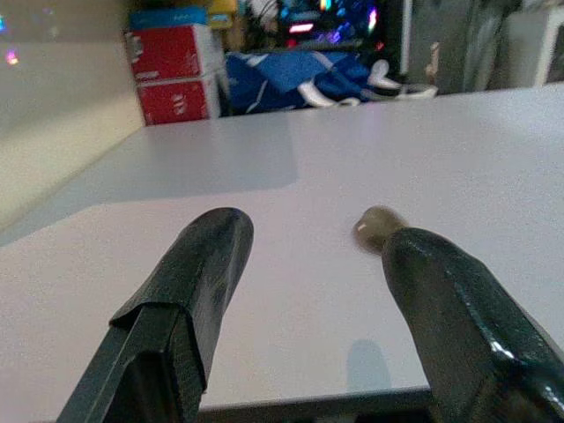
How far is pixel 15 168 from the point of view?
411mm

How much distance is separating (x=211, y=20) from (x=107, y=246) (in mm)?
748

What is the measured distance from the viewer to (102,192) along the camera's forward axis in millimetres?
441

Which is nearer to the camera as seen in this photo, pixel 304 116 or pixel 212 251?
pixel 212 251

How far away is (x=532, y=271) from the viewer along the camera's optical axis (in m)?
0.23

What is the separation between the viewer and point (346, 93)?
90.6 centimetres

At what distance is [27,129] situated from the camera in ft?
1.43

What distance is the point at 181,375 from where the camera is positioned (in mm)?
62

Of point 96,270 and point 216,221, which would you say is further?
point 96,270

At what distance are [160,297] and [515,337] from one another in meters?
0.06

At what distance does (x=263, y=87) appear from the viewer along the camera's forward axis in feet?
2.87

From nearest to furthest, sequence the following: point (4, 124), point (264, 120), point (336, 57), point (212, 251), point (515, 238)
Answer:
point (212, 251) → point (515, 238) → point (4, 124) → point (264, 120) → point (336, 57)

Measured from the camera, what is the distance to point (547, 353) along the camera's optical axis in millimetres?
58

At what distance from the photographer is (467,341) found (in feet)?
0.21

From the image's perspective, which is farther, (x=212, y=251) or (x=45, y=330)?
(x=45, y=330)

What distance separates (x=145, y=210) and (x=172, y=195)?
0.136 ft

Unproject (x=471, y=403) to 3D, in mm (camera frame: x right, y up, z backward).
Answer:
(33, -34, -63)

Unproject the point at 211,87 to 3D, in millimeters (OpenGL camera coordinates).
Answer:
(-171, 290, -842)

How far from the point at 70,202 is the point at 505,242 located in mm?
445

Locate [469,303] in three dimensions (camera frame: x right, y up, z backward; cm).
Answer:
(3.4, -1.7, -6.5)

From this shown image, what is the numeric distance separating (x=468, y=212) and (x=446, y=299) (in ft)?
0.89

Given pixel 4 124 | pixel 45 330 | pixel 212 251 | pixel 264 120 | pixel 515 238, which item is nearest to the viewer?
pixel 212 251

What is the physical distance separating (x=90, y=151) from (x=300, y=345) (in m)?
0.53
